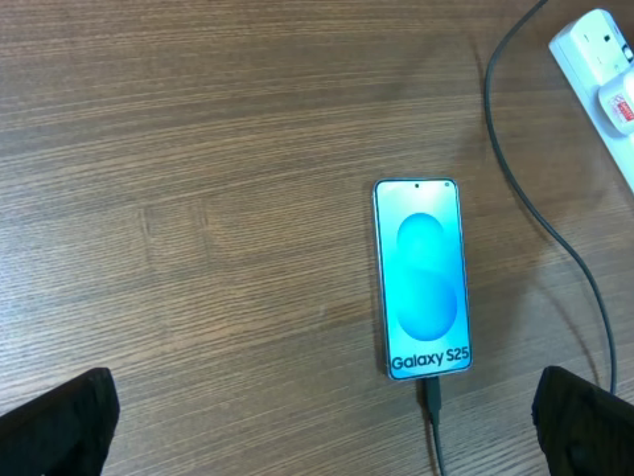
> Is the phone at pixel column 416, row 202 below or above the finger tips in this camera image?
In the camera image, the phone at pixel column 416, row 202 is above the finger tips.
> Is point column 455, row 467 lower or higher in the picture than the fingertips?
Point column 455, row 467 is lower in the picture.
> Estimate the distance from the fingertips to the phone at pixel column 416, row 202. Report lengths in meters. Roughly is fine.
Distance is 0.25 m.
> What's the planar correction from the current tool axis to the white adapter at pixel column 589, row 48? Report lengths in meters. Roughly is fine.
Move 0.23 m right and 0.06 m up.
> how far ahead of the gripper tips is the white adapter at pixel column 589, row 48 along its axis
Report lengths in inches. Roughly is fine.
Estimated 13 in.
